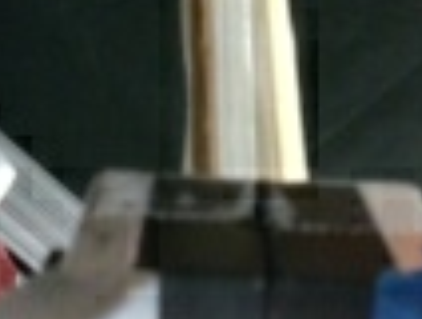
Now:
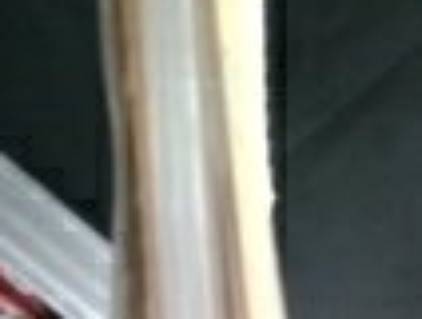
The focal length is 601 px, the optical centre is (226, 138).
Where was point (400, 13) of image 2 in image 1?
[410, 27]
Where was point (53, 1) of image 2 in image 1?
[78, 15]
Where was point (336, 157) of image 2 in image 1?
[348, 166]
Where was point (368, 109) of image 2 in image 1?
[379, 119]
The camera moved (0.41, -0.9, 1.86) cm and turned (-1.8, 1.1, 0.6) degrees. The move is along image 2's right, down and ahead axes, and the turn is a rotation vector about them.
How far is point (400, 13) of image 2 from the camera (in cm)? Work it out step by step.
Match in image 1: (410, 27)
Lens distortion: small
Corrected for the turn = (410, 27) rotated by (1.8, -1.1, -0.6) degrees = (397, 6)
Parallax in y = 6 - 13 = -7 px, too small to triangulate
Depth by eye ≈ 44.7 cm
